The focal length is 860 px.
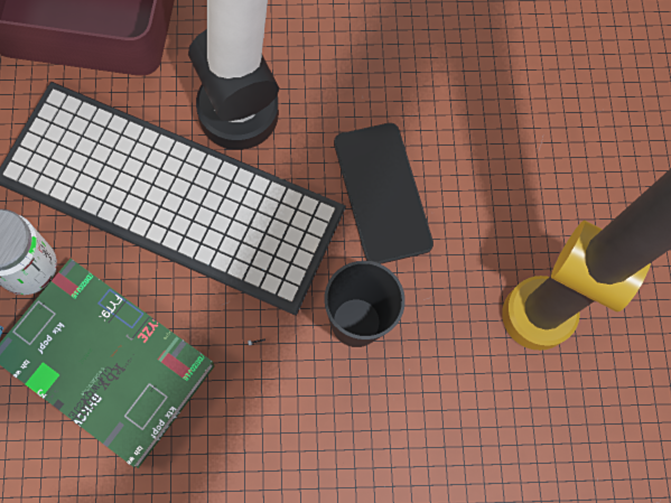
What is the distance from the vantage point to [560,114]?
3.228ft

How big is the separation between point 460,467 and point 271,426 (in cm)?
19.3

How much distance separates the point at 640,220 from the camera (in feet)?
1.960

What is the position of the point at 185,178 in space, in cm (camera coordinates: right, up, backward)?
(-16.1, 7.8, -92.0)

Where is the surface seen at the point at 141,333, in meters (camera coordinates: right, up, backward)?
(-0.194, -0.082, -0.856)

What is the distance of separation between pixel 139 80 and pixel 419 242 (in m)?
0.364

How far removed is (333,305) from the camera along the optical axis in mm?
866

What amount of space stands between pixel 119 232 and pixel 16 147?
0.152 metres

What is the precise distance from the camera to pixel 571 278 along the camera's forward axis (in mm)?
713

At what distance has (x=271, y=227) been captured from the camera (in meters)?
0.909

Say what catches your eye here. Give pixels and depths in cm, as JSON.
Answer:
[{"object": "book", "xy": [103, 362], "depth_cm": 84.6}, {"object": "keyboard", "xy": [171, 196], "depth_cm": 91.3}]

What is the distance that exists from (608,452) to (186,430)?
423 mm

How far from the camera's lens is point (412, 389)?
88.5 cm

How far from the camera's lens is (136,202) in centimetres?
90.9

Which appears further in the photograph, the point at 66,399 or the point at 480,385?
the point at 480,385

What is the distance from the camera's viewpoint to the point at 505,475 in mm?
865
